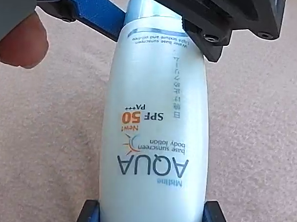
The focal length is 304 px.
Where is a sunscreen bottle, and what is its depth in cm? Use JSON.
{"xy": [155, 144], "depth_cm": 12.8}
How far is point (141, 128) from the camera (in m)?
0.129
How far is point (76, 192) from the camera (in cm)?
20.9
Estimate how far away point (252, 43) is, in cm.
31.0
